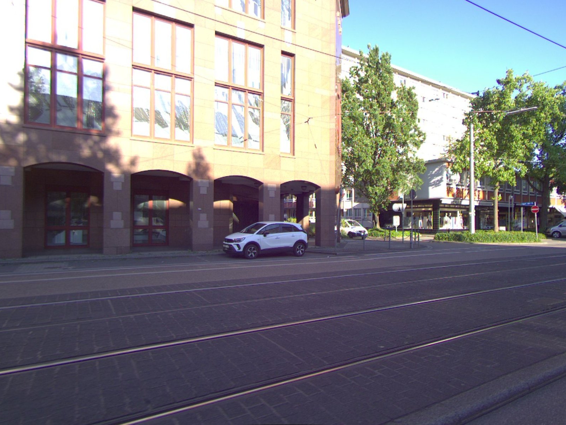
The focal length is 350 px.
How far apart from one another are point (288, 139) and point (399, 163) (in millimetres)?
22777

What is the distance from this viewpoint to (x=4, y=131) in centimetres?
1297

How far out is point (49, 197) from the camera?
1643 centimetres

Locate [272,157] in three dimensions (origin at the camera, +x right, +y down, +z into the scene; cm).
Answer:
(-55, -282, 1862)

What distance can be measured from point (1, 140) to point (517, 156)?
39.3 metres

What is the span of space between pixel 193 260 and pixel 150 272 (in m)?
3.49

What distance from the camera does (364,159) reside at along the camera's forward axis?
36.6 meters

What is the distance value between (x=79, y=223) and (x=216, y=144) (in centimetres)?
762

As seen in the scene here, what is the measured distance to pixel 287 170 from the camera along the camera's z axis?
19.0 metres

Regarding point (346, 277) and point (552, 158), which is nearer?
point (346, 277)

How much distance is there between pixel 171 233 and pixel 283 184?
9330mm

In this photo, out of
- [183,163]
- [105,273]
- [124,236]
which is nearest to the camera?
[105,273]

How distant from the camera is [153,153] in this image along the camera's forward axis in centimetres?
1554

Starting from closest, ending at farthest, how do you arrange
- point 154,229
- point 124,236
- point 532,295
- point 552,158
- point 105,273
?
point 532,295 < point 105,273 < point 124,236 < point 154,229 < point 552,158

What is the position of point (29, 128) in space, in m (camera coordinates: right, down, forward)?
(-9.60, -3.06, 13.34)

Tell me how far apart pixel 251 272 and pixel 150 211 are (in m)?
12.0

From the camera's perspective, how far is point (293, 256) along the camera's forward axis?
14.0 metres

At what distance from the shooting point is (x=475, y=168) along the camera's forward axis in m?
34.2

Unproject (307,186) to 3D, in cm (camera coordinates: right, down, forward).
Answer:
(175, -179, 2480)

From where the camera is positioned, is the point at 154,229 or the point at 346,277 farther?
the point at 154,229

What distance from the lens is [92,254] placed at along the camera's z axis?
13.8m

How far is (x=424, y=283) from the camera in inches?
288

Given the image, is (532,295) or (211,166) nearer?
(532,295)
